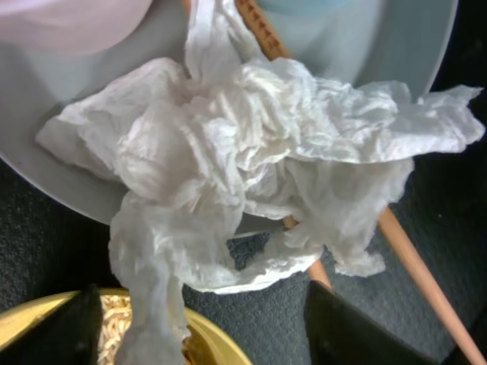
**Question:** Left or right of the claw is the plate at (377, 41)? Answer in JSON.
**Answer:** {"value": "right"}

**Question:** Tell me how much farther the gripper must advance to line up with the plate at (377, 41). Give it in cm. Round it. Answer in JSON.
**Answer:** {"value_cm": 8}

